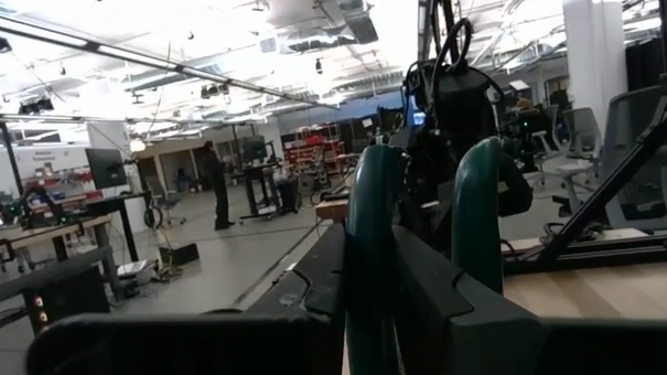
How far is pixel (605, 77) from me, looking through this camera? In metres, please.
Approx. 3.96 metres
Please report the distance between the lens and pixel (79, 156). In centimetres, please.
Approx. 497 centimetres
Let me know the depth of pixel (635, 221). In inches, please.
Approx. 68 inches
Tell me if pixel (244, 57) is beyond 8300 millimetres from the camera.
No
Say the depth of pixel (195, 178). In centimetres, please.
Approx. 594 centimetres
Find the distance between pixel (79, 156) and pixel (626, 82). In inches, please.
Approx. 276 inches
